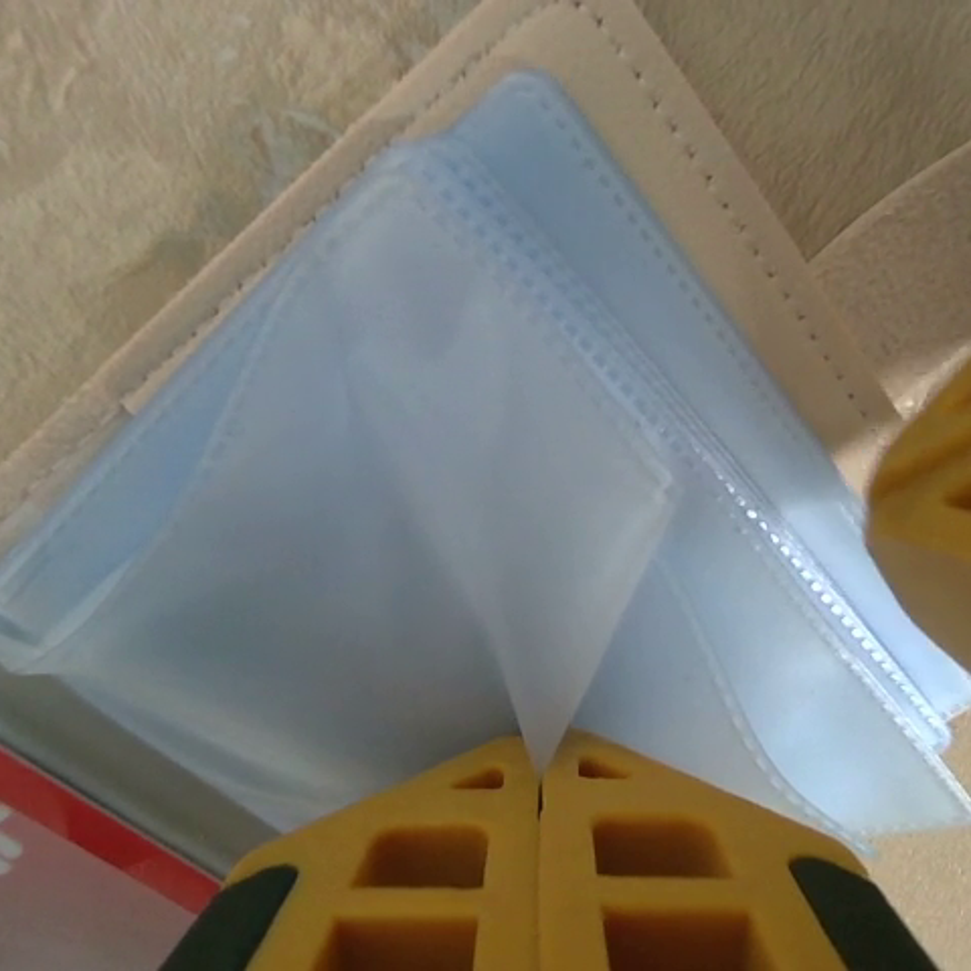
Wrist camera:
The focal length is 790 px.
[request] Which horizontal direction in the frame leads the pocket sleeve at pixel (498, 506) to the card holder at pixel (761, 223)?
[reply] Right
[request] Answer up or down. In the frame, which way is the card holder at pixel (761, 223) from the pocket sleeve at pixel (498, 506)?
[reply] Up
